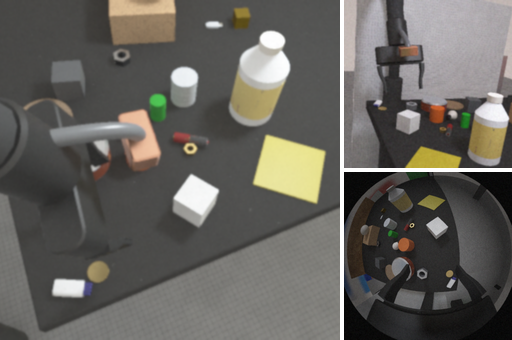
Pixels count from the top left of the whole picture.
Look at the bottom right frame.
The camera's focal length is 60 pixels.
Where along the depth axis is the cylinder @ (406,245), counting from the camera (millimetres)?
148 mm
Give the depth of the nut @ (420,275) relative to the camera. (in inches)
7.1 in
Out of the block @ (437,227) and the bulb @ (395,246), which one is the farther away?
the bulb
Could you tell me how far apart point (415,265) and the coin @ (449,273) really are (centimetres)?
12.3 cm
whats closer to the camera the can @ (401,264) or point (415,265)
the can @ (401,264)
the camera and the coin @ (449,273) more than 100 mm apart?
yes
